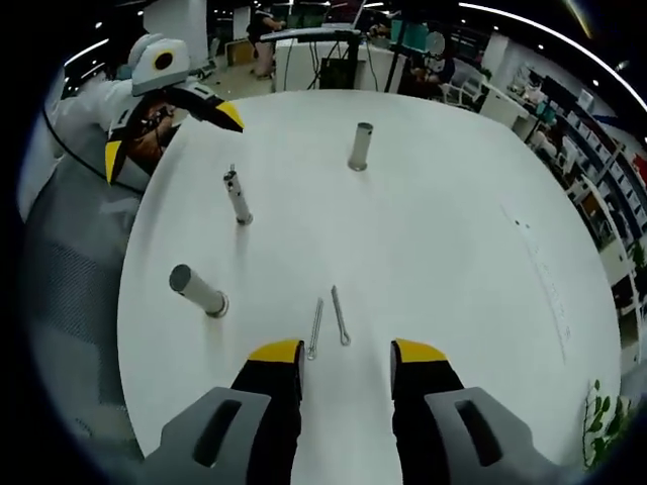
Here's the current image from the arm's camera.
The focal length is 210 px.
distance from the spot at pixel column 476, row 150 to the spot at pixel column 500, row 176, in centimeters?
8.6 centimeters
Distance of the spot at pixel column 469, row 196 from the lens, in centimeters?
27.7 centimeters
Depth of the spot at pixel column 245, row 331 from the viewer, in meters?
0.158 meters
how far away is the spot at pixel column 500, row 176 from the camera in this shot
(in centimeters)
33.6 centimeters
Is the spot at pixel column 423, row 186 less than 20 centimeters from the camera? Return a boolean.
false
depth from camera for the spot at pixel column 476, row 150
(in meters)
0.375 meters
